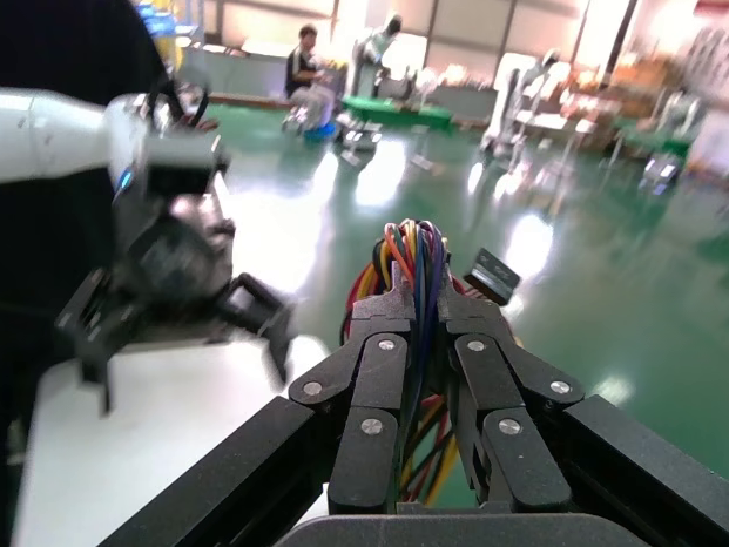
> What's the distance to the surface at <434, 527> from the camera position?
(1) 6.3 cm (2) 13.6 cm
(1) 6.3 cm
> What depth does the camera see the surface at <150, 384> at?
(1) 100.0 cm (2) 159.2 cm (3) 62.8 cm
(1) 100.0 cm
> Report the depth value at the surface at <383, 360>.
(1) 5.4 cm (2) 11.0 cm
(2) 11.0 cm
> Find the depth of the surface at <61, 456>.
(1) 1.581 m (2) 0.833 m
(2) 0.833 m
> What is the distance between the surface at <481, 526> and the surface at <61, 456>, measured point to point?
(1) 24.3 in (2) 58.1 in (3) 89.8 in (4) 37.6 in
(4) 37.6 in
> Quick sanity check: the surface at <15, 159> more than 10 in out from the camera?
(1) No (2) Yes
(2) Yes
